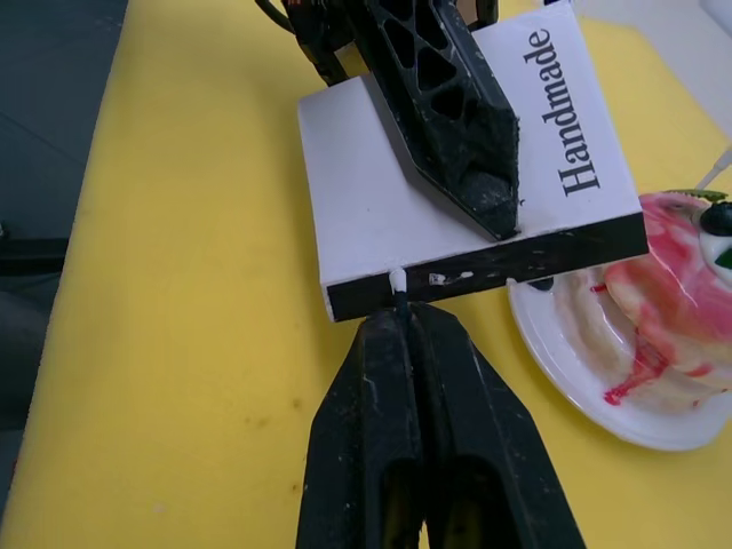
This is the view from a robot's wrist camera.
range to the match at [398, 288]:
114 mm.
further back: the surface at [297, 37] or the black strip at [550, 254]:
The surface at [297, 37].
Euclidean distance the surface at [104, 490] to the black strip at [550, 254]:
142 mm.
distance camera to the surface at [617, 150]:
111 mm.
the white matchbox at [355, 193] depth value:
125 mm.
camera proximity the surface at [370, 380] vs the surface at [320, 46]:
The surface at [370, 380].
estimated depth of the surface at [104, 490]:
129 mm.
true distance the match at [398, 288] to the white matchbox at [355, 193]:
31 mm.
